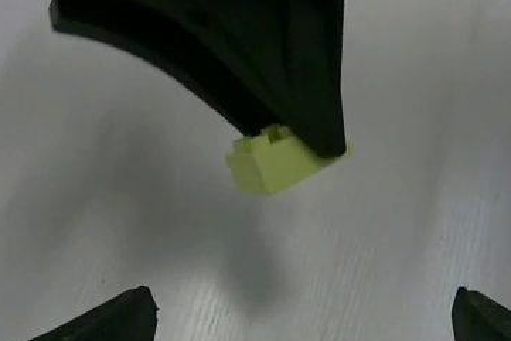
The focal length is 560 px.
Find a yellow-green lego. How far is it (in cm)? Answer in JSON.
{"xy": [272, 162], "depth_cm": 23.4}
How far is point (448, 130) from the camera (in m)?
0.43
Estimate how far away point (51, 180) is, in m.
0.36
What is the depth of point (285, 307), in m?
0.36
